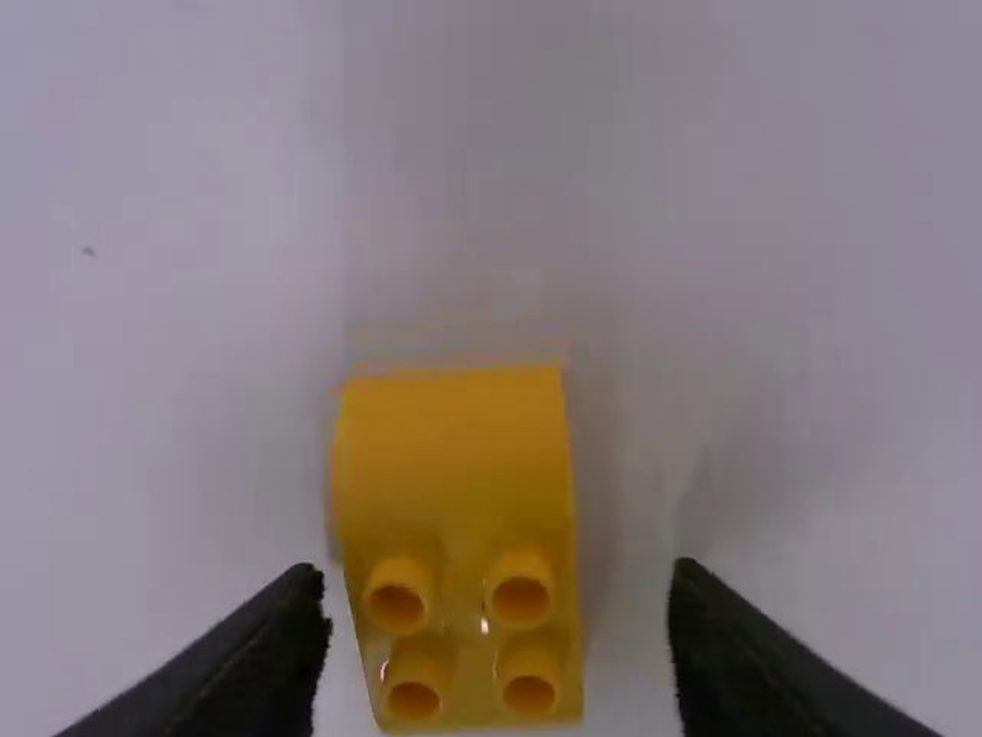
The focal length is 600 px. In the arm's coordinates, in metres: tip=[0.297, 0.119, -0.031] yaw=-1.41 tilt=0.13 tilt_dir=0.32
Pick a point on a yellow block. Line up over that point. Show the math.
Yellow block: pixel (458, 478)
Going straight down, the gripper lands at: (497, 596)
Offset right in the image ≈ -0.004 m
Offset up in the image ≈ 0.027 m
Image right, in the arm's axes = (cos(yaw), sin(yaw)) = (cos(-1.41), sin(-1.41)) = (0.160, -0.987)
Image up, in the arm's axes = (-sin(yaw), cos(yaw)) = (0.987, 0.160)
Move = offset right × image right + offset up × image up = -0.004 × (0.160, -0.987) + 0.027 × (0.987, 0.160) = (0.026, 0.008) m
New position = tip + move = (0.297, 0.119) + (0.026, 0.008) = (0.323, 0.127) m
Distance to move = √(0.026² + 0.008²) = 0.027 m
Lined up before moving (within 0.02 m)? 0.027 ≥ 0.02, so no
